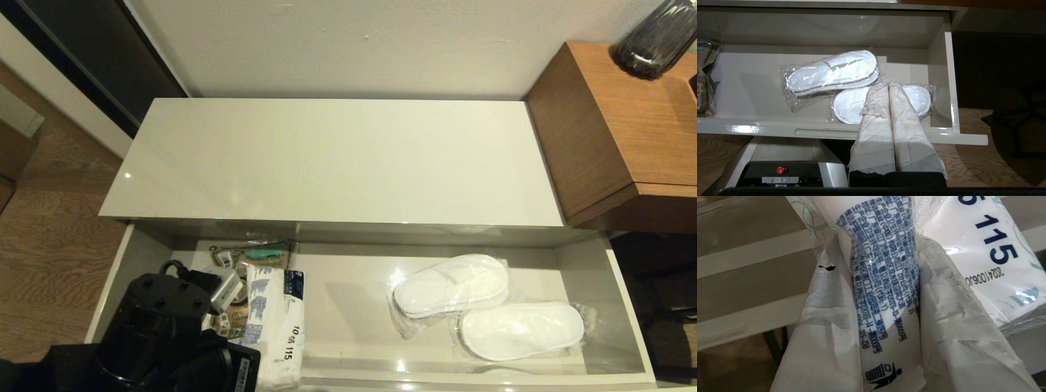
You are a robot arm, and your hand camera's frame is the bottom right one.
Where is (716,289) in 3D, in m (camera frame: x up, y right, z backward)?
(0.003, -0.102, -0.241)

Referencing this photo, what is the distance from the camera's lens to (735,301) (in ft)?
0.758

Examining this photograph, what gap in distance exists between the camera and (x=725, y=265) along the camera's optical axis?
0.255 metres

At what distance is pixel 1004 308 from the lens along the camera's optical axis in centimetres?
13.2

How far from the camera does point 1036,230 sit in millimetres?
246

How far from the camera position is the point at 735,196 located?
13.98 inches

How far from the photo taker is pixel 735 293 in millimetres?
236

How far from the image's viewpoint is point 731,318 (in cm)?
21.4

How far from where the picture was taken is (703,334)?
0.209m

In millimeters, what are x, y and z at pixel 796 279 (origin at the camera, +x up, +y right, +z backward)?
(9, -48, -239)

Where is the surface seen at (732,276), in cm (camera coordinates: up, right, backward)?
(1.2, -9.4, -24.9)

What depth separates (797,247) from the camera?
264mm
